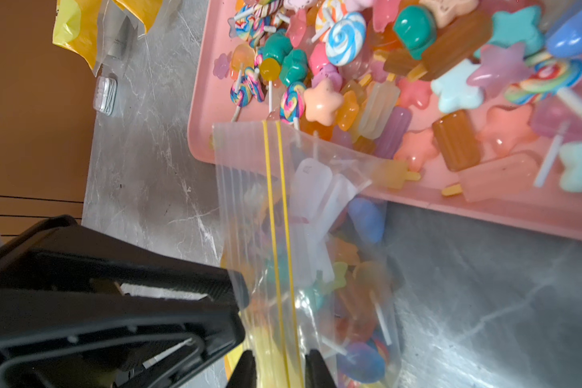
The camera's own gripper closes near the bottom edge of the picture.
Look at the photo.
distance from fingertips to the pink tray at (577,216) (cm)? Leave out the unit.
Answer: 12.7
